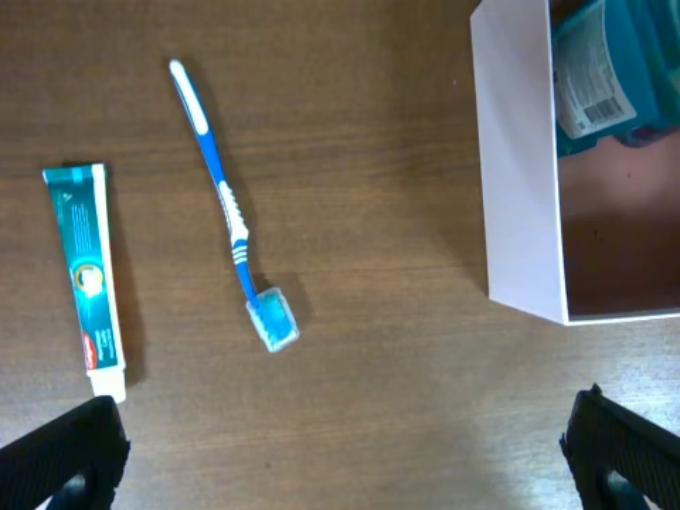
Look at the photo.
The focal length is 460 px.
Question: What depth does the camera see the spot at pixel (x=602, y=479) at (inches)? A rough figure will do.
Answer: 3 in

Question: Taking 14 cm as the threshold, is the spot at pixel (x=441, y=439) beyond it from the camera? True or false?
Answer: true

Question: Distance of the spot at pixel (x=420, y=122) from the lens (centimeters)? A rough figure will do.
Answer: 30 cm

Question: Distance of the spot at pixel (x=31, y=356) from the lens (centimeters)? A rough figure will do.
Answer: 29 cm

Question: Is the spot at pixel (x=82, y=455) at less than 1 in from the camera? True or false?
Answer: false

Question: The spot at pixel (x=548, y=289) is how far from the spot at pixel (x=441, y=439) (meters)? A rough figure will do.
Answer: 0.14 m

